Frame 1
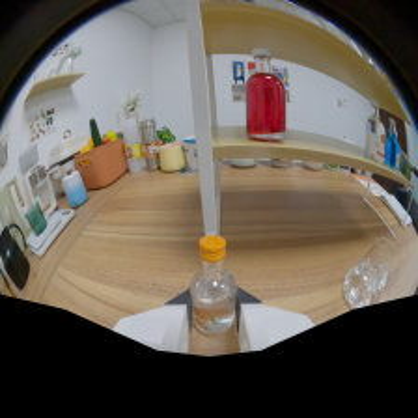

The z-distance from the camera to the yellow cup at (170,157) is 20.4 inches.
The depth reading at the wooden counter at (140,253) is 9.5 inches.
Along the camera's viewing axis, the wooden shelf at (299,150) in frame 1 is 4.4 inches out.
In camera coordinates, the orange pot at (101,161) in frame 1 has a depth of 17.4 inches.
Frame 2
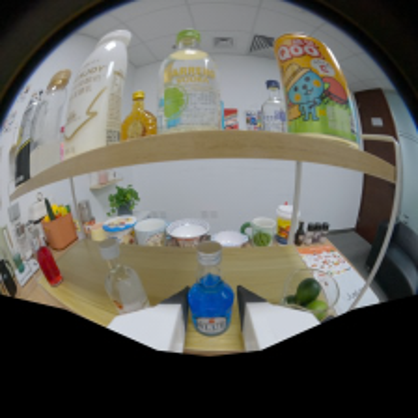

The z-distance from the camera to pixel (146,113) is 7.0 inches.
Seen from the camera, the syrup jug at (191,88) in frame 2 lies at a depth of 2.6 inches.
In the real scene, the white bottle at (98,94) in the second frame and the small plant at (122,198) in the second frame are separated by 53.9 inches, point to point.
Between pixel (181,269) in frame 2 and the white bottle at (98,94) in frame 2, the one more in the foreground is the white bottle at (98,94) in frame 2.
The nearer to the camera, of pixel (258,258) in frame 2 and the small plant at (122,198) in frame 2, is pixel (258,258) in frame 2.
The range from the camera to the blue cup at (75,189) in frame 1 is 14.8 inches.
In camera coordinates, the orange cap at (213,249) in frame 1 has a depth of 3.6 inches.
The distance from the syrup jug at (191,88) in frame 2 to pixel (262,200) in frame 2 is 79.1 inches.
